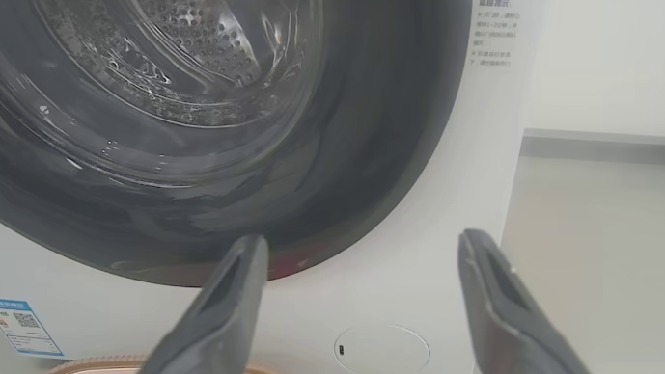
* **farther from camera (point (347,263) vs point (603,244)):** point (603,244)
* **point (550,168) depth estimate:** 93.8 centimetres
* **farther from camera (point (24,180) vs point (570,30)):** point (570,30)
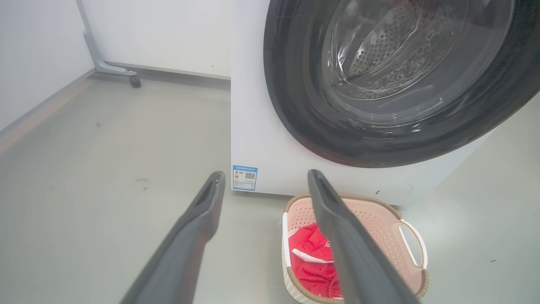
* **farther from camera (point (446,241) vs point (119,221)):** point (446,241)
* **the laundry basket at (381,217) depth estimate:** 53.9 centimetres
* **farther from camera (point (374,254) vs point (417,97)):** point (417,97)
